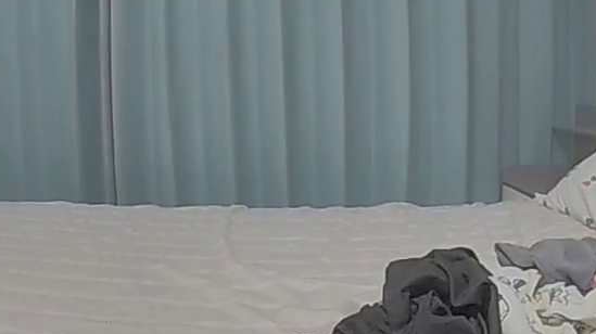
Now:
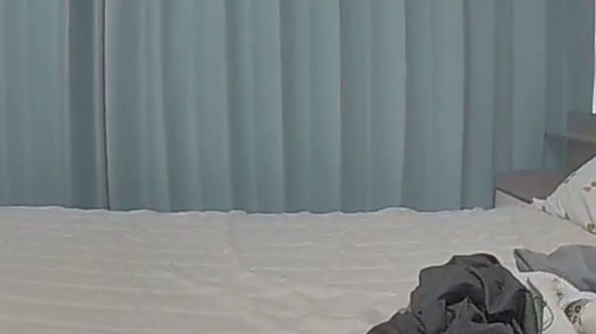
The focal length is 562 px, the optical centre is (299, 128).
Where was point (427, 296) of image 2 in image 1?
[392, 289]
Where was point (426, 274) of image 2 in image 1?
[393, 267]
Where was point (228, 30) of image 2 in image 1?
[232, 28]
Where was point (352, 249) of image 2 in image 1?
[345, 244]
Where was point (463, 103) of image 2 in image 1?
[467, 98]
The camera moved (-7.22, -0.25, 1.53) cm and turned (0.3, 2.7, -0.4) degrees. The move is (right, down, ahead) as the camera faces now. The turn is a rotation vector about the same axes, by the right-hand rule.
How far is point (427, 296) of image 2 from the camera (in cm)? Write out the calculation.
In image 1: (392, 289)
Lens distortion: too large to triangulate
Estimated depth ≈ 64.3 cm
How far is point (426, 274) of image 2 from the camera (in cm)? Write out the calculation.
In image 1: (393, 267)
Lens distortion: small
Without the rotation = (393, 267) rotated by (-0.3, -2.7, 0.4) degrees = (365, 270)
Disparity in x = 365 - 426 = -61 px
Pixels from centre = 365 - 299 = 66 px
Depth = (focal length · move right - pixels from centre · move ahead) / disparity = (562 · (-7.22) - 66 · 1.53) / (-61) = (-4057.64 - 100.98) / (-61) = -4158.62 / (-61) = 68.2 cm
